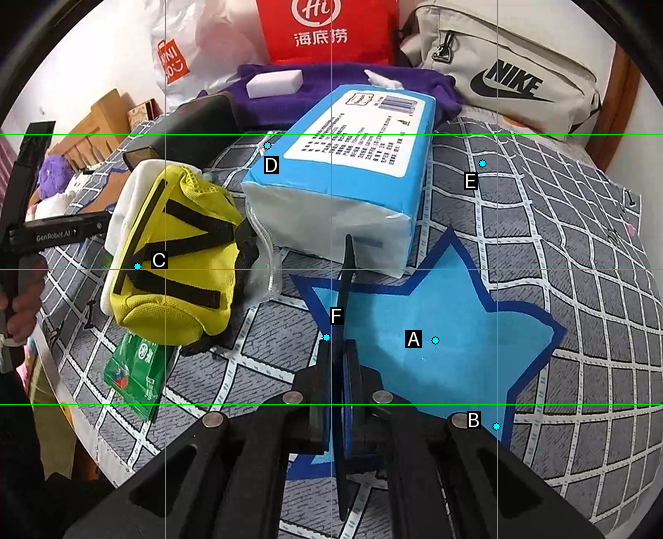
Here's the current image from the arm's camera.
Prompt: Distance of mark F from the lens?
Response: 12.8 cm

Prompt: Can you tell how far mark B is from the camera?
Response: 9.2 cm

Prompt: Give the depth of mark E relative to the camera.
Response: 19.5 cm

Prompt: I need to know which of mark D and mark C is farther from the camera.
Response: mark D

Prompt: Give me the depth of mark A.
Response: 12.1 cm

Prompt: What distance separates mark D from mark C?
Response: 18.8 cm

